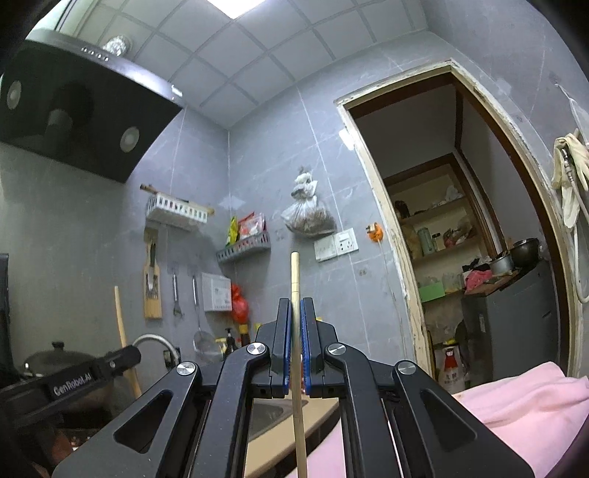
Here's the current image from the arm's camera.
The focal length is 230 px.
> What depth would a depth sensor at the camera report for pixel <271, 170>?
It's about 112.5 centimetres away.
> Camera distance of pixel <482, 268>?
It's roughly 131.3 centimetres from the lens.
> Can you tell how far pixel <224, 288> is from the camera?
Maybe 93.6 centimetres.
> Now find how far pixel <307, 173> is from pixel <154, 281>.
Around 76.7 centimetres.
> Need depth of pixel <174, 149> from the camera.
I'd say 99.0 centimetres.
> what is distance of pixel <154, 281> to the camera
I'd say 71.8 centimetres.
